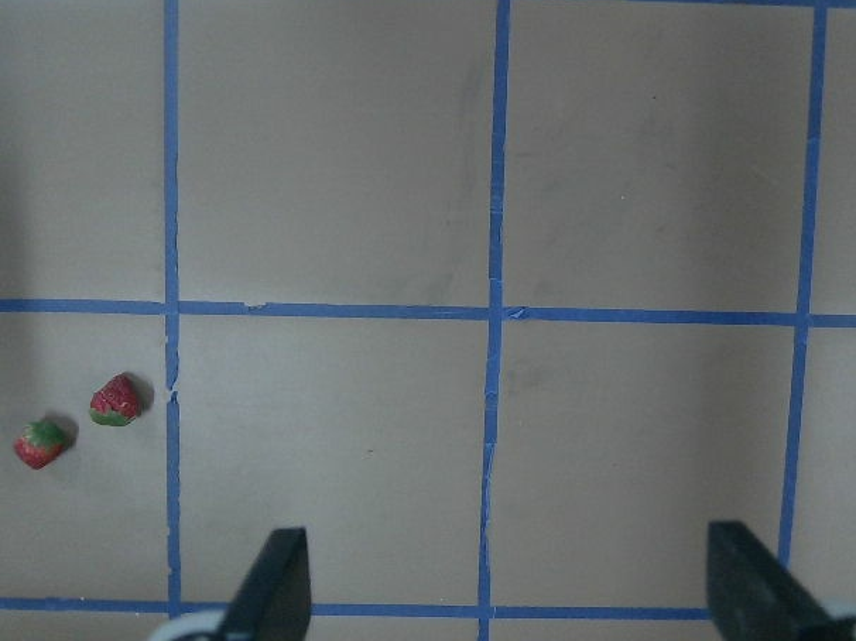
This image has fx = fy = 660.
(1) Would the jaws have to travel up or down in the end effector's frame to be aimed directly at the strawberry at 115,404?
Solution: Go down.
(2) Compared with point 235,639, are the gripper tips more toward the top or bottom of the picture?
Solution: The gripper tips are nearer the top of the picture than point 235,639.
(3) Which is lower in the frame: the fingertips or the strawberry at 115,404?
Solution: In the frame, the fingertips appear lower than the strawberry at 115,404.
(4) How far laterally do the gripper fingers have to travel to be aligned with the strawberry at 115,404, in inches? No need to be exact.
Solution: Just about 10 inches to the left.
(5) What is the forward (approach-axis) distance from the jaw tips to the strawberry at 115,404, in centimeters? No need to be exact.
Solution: 31 centimeters or so.
